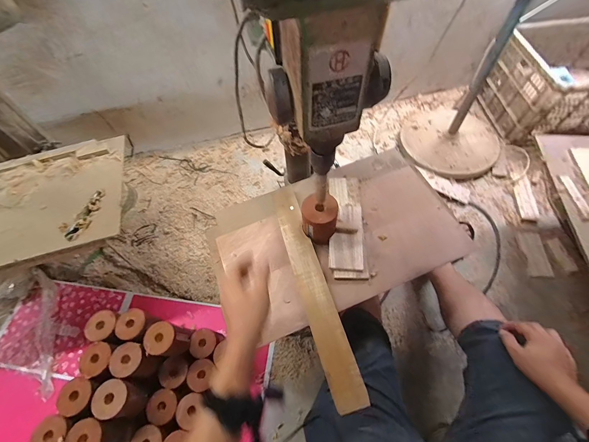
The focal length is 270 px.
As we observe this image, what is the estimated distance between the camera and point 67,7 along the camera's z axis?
0.776 metres

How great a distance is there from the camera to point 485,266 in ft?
3.005

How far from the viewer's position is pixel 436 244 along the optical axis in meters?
0.613

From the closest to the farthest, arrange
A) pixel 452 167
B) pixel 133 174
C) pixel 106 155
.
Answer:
1. pixel 106 155
2. pixel 452 167
3. pixel 133 174

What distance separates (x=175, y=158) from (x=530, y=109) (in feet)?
4.909

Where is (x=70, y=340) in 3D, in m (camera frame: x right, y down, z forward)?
(-0.738, 0.394, 0.882)

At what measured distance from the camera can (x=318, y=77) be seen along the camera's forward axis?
288 mm

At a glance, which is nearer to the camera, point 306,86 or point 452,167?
point 306,86

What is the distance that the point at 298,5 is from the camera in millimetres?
186

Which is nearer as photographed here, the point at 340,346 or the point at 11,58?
the point at 340,346

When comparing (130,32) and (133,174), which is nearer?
(130,32)

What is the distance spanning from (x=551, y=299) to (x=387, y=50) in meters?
1.118

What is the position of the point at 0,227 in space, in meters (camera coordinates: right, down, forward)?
(-0.752, 0.016, 0.686)

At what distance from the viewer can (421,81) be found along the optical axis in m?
1.326

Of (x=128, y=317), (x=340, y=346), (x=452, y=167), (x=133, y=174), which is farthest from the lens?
(x=133, y=174)

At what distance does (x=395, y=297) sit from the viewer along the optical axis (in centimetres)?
89.3

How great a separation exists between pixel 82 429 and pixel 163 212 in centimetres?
71.1

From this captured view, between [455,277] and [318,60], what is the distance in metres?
0.718

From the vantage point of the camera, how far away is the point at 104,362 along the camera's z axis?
67.4 cm

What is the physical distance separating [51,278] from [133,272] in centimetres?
29.2

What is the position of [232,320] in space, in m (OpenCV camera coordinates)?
(-0.085, 0.136, 0.368)

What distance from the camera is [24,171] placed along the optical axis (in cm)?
77.3

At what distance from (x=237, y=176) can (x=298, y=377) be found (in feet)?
2.668
